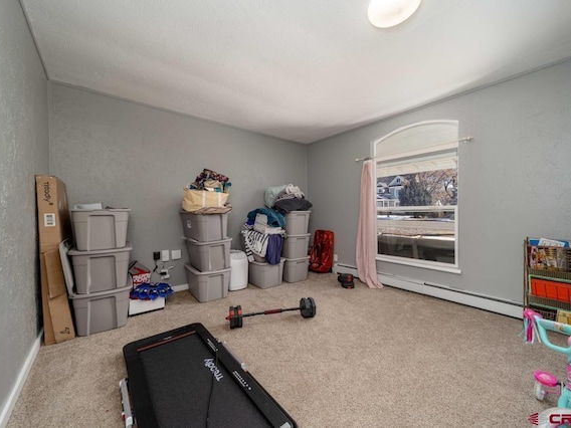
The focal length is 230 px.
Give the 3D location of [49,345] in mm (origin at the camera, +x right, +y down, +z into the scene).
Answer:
(-1860, 1034, 1778)

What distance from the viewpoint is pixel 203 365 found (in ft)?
4.76

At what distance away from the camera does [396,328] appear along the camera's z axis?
2.13 meters

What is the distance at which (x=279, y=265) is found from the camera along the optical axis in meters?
3.34

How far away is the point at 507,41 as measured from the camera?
184 cm

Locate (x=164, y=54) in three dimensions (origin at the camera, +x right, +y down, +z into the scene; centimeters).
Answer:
(-103, -135, 194)

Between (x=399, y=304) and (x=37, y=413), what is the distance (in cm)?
299

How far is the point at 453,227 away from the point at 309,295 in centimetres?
191

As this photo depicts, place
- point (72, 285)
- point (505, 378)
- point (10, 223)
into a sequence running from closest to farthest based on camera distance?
point (10, 223), point (505, 378), point (72, 285)

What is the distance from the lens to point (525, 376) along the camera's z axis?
1523mm

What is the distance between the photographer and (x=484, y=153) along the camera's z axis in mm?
2537

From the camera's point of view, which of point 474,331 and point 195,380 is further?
point 474,331

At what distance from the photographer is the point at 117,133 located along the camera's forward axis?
8.65 ft

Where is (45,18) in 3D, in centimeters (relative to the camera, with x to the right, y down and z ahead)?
(-167, -136, 157)

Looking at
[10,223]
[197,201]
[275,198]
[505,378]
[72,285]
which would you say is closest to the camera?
[10,223]

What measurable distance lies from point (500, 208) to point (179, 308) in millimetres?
3551

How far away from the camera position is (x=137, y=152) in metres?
2.76

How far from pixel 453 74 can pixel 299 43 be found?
160 cm

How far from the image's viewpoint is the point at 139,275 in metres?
2.46

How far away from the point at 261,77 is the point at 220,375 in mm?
2503

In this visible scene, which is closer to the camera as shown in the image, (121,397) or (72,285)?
(121,397)

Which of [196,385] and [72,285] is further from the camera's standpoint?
[72,285]

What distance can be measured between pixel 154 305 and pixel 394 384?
2.29 m
